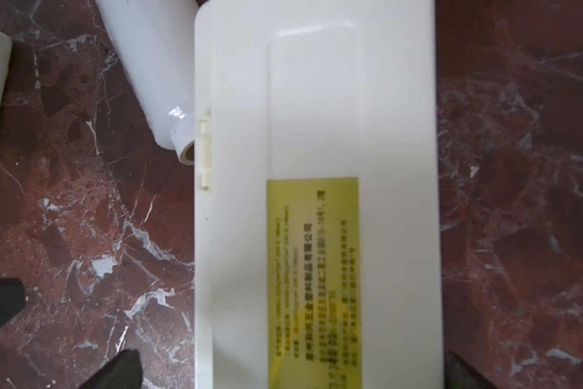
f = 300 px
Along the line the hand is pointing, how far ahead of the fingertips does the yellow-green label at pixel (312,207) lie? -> 20 millimeters.
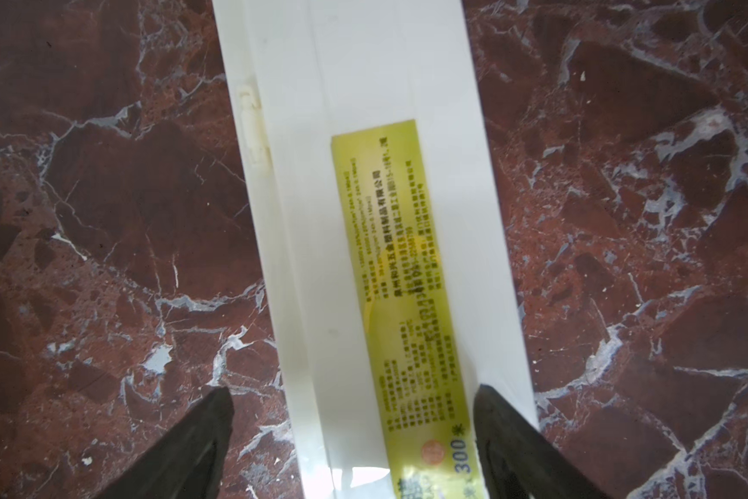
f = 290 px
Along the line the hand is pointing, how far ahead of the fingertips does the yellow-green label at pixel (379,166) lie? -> 37 millimeters.
